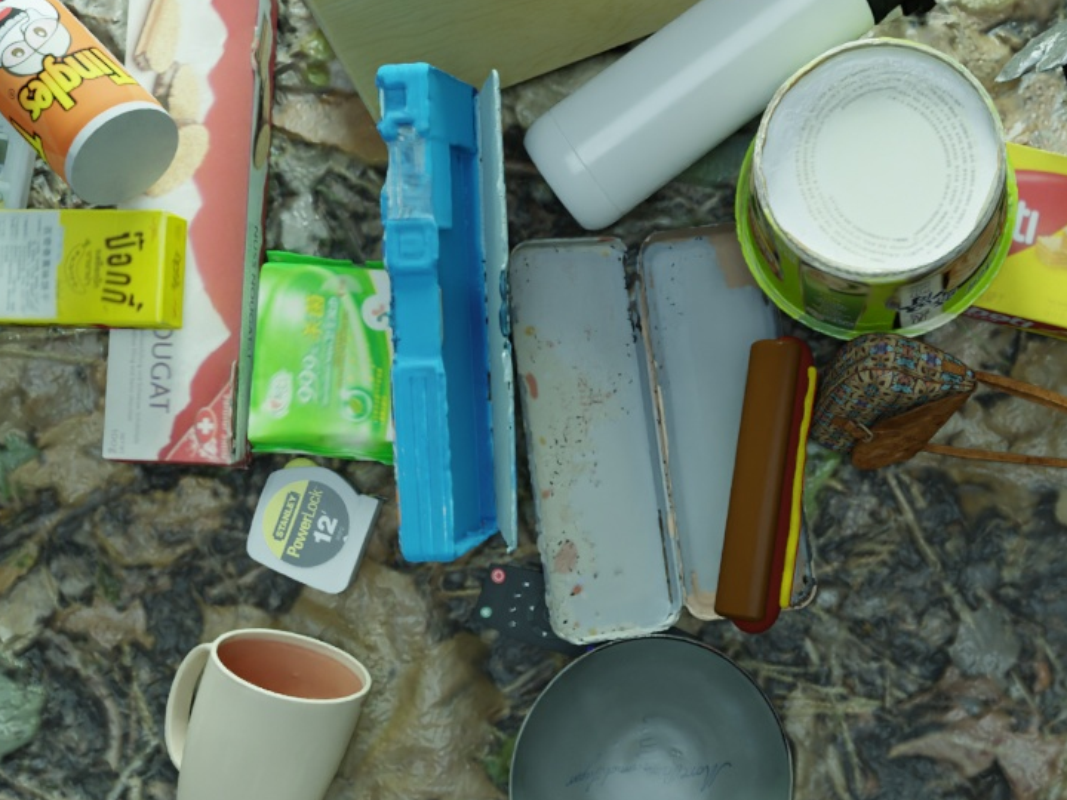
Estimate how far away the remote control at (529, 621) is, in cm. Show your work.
Opposite edges: (476, 605), (592, 645)
Physical size parallel to the image plane ≈ 6.8 cm
Size in the image = √((592 - 476)² + (645 - 605)²) = 123 px
Focal length ≈ 1360 px
Distance = focal length · physical size / size in the image = 1360 · 6.8 / 123 = 75.2 cm
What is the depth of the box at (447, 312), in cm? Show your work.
Opposite edges: (431, 64), (453, 560)
Physical size parallel to the image plane ≈ 25.7 cm
Size in the image = √((453 - 431)² + (560 - 64)²) = 496 px
Distance = focal length · physical size / size in the image = 1360 · 25.7 / 496 = 70.5 cm
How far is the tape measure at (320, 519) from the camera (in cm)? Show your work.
Opposite edges: (256, 504), (364, 548)
Physical size parallel to the image plane ≈ 6.4 cm
Size in the image = √((364 - 256)² + (548 - 504)²) = 117 px
Distance = focal length · physical size / size in the image = 1360 · 6.4 / 117 = 74.4 cm
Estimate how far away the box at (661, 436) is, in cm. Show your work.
Opposite edges: (608, 236), (648, 636)
Physical size parallel to the image plane ≈ 21.7 cm
Size in the image = √((648 - 608)² + (636 - 236)²) = 402 px
Distance = focal length · physical size / size in the image = 1360 · 21.7 / 402 = 73.4 cm
